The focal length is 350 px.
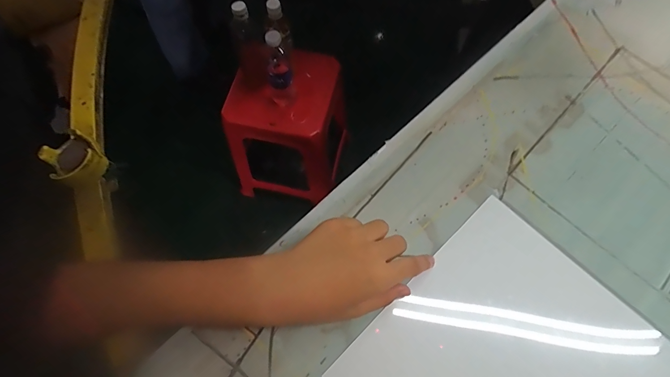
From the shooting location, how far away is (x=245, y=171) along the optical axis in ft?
3.835

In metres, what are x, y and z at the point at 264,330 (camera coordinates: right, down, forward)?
(-0.065, 0.131, 0.326)

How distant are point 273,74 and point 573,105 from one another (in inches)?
22.87

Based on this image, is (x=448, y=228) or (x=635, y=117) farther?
(x=635, y=117)

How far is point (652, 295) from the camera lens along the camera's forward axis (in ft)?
1.120

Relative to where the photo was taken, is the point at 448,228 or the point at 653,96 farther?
the point at 653,96

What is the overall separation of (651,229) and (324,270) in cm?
34.7

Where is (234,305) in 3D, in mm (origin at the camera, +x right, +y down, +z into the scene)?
(-74, 86, 259)

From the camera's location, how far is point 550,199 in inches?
14.86

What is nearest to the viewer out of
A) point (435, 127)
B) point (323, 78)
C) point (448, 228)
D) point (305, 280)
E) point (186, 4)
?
point (305, 280)

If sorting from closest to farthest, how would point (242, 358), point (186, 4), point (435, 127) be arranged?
point (242, 358) < point (435, 127) < point (186, 4)

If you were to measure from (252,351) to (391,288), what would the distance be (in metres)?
0.139

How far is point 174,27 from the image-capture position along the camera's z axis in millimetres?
1256

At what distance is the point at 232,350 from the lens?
0.318 meters

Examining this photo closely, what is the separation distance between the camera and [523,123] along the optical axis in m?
0.412

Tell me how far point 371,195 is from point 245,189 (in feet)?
3.121

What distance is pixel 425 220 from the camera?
0.369 m

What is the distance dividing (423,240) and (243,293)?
0.189m

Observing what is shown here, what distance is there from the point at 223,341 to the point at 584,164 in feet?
1.375

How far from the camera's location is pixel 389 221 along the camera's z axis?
368 millimetres

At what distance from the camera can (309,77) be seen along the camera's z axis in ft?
3.028

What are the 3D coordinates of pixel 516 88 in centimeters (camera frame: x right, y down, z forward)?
(22.0, -12.2, 42.9)

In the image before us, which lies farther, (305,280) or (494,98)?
(494,98)
